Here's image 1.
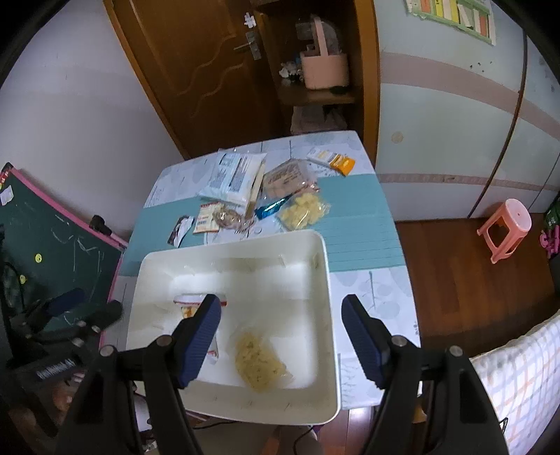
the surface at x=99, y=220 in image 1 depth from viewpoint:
0.57 m
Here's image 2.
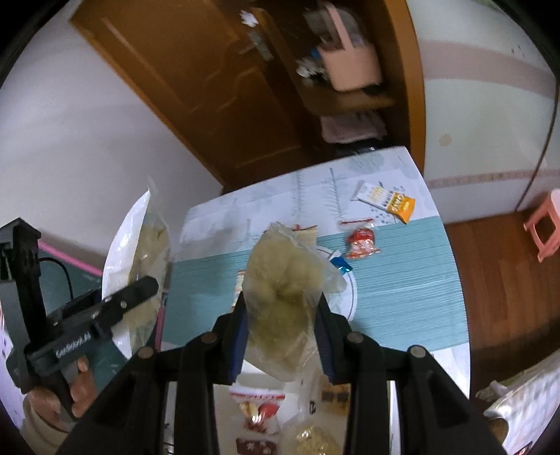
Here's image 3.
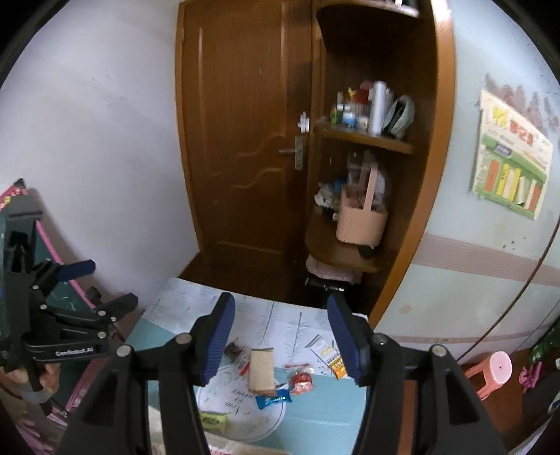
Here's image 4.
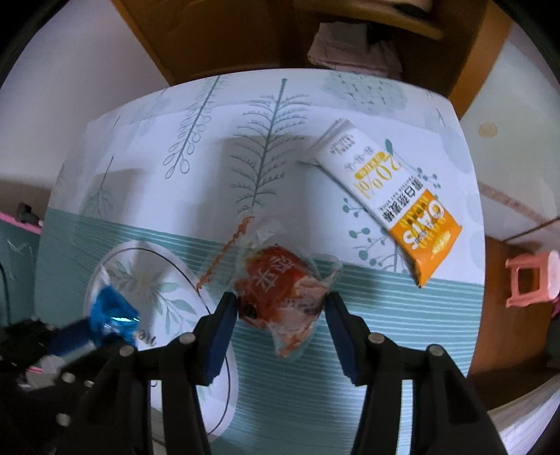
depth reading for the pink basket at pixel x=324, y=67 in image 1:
0.58 m
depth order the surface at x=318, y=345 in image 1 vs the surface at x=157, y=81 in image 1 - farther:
the surface at x=157, y=81 in image 1
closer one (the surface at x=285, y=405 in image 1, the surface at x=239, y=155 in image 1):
the surface at x=285, y=405 in image 1
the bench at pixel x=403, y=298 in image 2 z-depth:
0.29 m
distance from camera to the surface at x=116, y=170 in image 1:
0.89 m
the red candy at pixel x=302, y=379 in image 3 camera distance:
0.40 m
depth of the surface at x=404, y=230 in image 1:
1.06 m
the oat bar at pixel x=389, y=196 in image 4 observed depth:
0.12 m
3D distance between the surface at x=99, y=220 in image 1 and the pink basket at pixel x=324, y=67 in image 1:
0.99 m
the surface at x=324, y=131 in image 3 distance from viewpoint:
0.50 m
